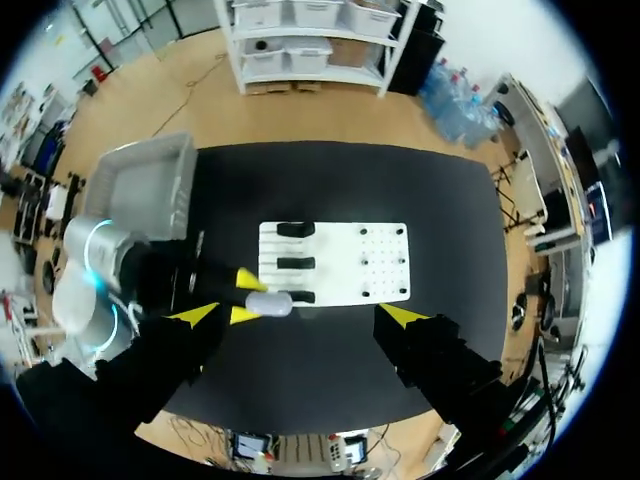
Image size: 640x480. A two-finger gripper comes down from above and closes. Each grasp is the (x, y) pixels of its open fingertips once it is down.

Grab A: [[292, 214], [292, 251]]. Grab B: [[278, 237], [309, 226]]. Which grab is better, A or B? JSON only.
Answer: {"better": "A", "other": "finger_hits_object"}

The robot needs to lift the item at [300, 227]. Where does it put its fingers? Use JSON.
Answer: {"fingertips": [[295, 220], [296, 244]]}

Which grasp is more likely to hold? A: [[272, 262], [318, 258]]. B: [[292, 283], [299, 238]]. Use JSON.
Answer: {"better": "A", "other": "blocked"}

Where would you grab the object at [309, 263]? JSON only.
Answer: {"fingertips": [[270, 263], [320, 265]]}

